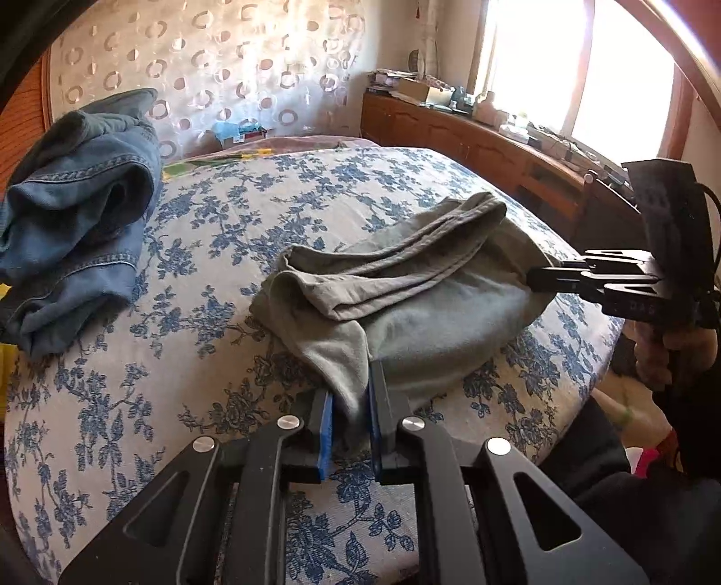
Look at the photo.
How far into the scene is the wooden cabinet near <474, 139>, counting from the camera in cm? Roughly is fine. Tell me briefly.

It's roughly 123 cm from the lens.

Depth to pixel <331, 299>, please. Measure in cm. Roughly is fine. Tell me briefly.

Estimated at 12 cm.

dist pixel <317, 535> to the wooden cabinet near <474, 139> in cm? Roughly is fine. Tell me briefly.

roughly 166 cm

